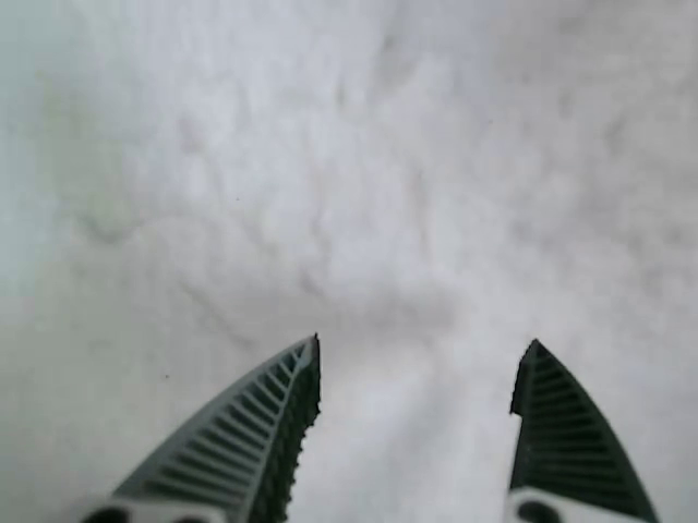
Operator: What's the distance to the surface at <530, 16> from the camera position in cm?
Robot: 12.7
Operator: Is the surface at <408, 446> less than 7 cm from the camera? Answer yes or no.
Robot: No
Operator: What's the length of the vector from the surface at <530, 16> to the surface at <170, 265> in cm?
Robot: 11.7
Operator: How far do you reckon the surface at <172, 219> is from the surface at <408, 446> in cm?
Robot: 9.3
Operator: How distant is the surface at <307, 258> from the surface at <388, 234> in cm?
Robot: 2.4
Operator: distance from camera to the surface at <307, 258> in cm?
Robot: 13.9
Operator: Estimate the distance between the camera and the surface at <363, 439>. (in cm)
Robot: 14.1
Operator: Camera distance of the surface at <170, 265> in cm?
Robot: 14.4
